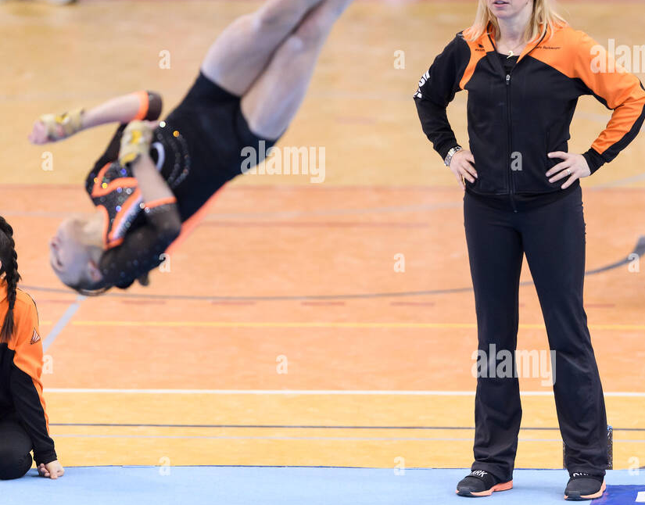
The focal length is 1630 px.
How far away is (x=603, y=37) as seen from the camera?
10866 mm

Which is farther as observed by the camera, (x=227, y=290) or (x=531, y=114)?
(x=227, y=290)

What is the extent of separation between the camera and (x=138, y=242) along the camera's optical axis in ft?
14.3

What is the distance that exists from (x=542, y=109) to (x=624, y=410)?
160cm

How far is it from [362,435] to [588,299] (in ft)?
5.58

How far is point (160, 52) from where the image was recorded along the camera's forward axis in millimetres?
10767

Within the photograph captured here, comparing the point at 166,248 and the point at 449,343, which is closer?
the point at 166,248

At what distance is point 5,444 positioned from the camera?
505cm

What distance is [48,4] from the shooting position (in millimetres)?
12025

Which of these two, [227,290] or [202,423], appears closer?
[202,423]

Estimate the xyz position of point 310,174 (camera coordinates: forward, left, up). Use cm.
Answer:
(876, 6, 42)

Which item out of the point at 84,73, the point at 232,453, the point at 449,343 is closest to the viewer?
the point at 232,453

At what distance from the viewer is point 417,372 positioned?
20.5ft

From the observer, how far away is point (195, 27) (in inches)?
447

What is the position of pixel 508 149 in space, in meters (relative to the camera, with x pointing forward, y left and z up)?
(4.67, -0.53, 0.29)

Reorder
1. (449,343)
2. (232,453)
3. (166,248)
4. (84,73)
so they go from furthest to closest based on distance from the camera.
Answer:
(84,73) → (449,343) → (232,453) → (166,248)

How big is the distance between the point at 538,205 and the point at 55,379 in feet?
7.42

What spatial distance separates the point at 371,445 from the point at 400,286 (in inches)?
66.0

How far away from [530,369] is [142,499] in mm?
2100

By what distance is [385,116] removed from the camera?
9.72 m

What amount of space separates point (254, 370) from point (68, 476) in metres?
1.29

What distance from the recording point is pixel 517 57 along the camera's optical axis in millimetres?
4698

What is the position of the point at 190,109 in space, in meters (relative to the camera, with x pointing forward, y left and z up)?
(4.62, 0.38, 0.41)
